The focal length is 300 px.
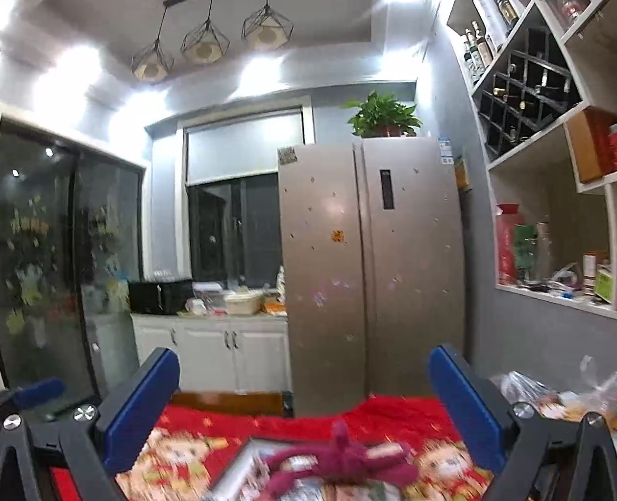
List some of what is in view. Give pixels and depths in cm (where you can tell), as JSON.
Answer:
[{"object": "steel two-door fridge", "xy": [372, 274], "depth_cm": 142.1}, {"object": "potted plant", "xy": [384, 115], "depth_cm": 148.8}, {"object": "wall shelf", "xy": [592, 187]}]

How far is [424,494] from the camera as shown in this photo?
1.164 ft

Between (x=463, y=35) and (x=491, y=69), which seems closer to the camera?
(x=491, y=69)

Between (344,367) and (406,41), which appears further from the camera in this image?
(406,41)

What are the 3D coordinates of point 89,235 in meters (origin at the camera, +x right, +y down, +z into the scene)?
(-1.621, -0.122, 1.809)

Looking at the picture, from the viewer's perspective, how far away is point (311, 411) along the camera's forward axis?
1448 millimetres

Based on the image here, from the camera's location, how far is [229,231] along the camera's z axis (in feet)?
8.14

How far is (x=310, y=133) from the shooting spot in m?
2.29

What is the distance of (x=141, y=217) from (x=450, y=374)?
281.8 centimetres

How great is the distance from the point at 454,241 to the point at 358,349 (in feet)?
2.35

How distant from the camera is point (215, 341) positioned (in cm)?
195.2

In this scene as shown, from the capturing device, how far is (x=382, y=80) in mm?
2051

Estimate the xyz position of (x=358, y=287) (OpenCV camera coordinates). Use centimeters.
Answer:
(24.0, 17.8, 142.7)

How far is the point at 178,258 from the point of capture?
2.42 m

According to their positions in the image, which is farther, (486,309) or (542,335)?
(486,309)

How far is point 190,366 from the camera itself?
197.7 cm

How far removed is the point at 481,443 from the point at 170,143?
115.92 inches

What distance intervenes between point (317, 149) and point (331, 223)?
1.276ft
